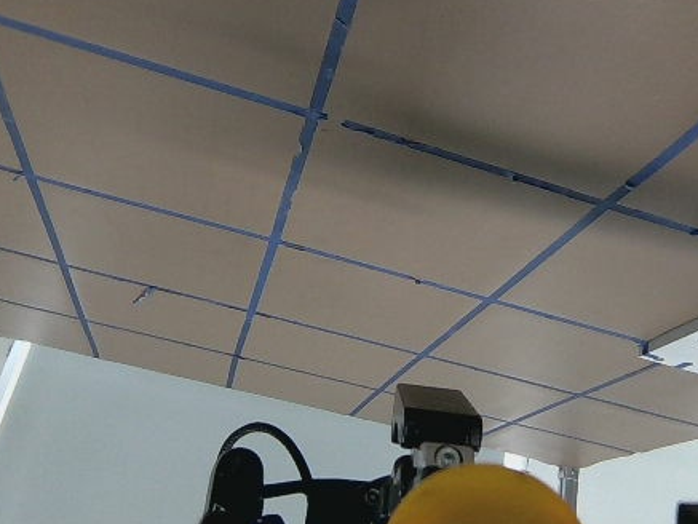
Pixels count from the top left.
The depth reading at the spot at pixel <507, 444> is 1405 millimeters.
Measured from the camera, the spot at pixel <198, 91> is 552 millimeters away.
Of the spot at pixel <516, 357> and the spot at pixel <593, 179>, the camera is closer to the spot at pixel <593, 179>.
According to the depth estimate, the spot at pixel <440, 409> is 272 millimeters from the camera.
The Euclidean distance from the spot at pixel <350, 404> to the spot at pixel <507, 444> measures 316 millimeters.
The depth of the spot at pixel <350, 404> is 1354 millimeters.
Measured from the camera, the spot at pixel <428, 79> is 483 millimeters away.
